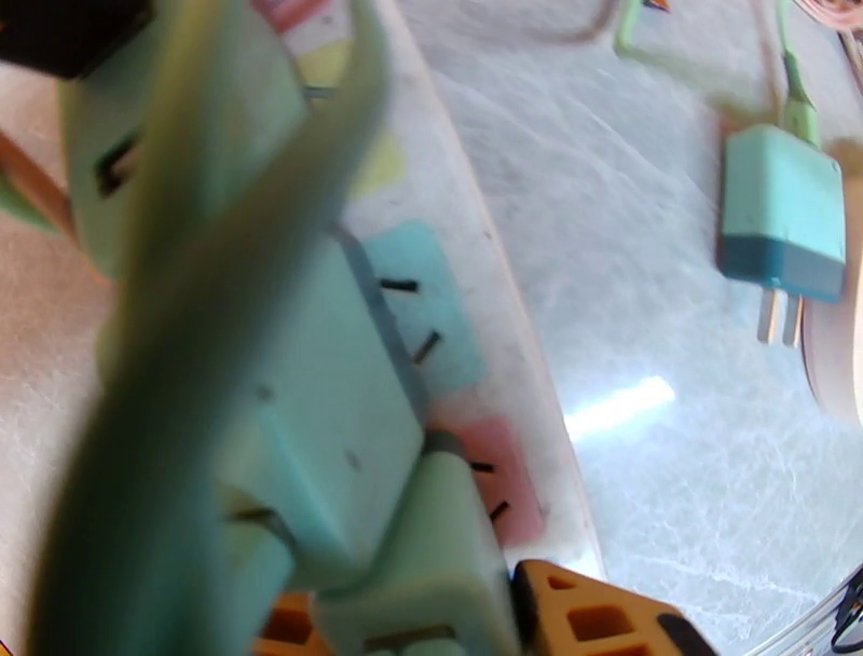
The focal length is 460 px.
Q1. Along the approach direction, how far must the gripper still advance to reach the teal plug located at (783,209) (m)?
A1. Looks like 0.033 m.

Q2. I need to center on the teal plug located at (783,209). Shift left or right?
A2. right

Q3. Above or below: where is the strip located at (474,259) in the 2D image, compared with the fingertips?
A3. In the 2D image, the strip located at (474,259) is above the fingertips.

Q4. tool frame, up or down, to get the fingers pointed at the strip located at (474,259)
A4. Shift up.

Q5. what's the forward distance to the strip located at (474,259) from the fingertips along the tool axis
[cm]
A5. 2.7 cm forward.

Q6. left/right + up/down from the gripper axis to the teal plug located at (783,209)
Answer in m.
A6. You'd move 0.088 m right and 0.076 m up.

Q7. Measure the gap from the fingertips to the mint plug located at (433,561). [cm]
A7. Roughly 4.1 cm.

